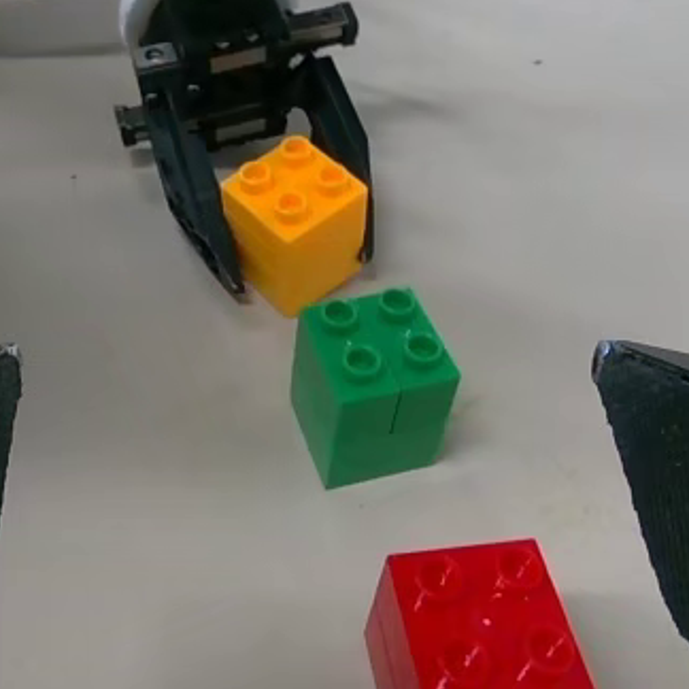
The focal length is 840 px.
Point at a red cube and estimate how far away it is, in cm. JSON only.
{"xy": [481, 651], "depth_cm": 15.7}
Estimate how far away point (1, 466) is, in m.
0.093
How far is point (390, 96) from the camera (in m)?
0.334
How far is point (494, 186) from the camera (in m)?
0.297
